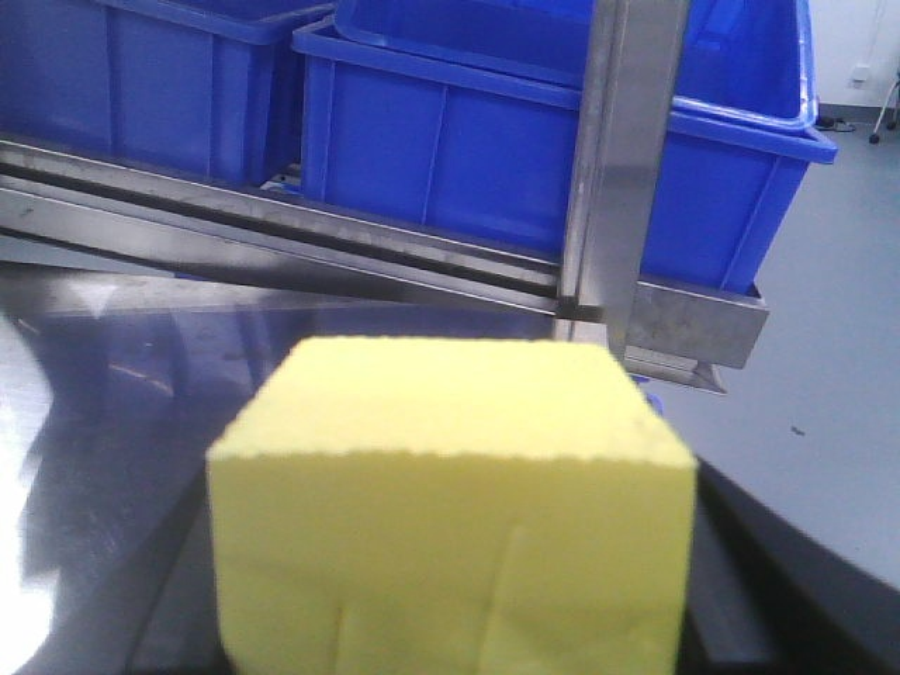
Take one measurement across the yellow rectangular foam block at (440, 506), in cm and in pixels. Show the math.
True size ≈ 5.2 cm
Opposite edges: (213, 506), (692, 506)
Size in pixels = 692 - 213 = 479 px
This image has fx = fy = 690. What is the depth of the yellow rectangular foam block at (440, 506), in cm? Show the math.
Depth = focal length * true size / size in pixels = 690 * 5.2 / 479 = 7.5 cm
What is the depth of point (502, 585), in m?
0.079
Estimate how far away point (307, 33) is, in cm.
60.9
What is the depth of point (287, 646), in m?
0.082
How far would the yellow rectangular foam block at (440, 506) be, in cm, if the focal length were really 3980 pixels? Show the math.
Depth = focal length * true size / size in pixels = 3980 * 5.2 / 479 = 43.2 cm
